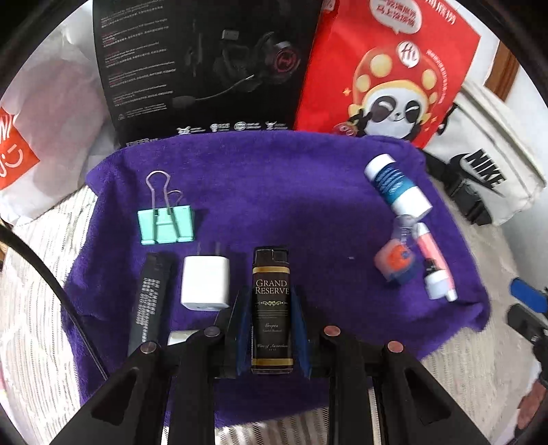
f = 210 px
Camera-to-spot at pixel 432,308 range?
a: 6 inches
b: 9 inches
a
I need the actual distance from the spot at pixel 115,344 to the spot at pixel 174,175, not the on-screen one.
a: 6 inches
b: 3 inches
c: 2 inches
a
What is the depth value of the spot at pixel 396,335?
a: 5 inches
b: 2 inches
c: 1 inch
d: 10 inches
a
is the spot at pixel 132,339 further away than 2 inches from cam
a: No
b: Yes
b
